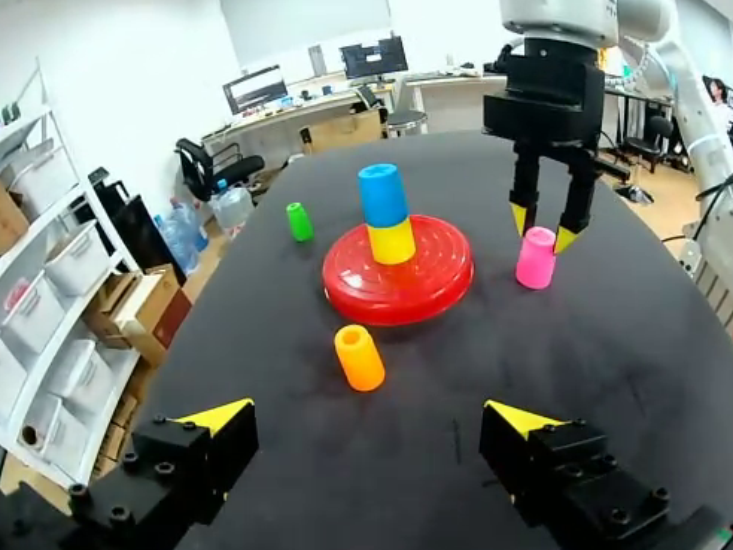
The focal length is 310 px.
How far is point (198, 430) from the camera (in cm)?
6.9
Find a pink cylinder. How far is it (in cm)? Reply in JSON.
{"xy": [538, 260], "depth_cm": 28.8}
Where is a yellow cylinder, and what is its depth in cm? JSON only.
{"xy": [392, 245], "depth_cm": 32.5}
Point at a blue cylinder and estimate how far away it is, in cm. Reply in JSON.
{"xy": [379, 181], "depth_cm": 28.2}
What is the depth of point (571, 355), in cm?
23.8
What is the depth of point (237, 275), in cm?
45.6
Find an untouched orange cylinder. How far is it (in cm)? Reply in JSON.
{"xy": [355, 349], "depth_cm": 22.7}
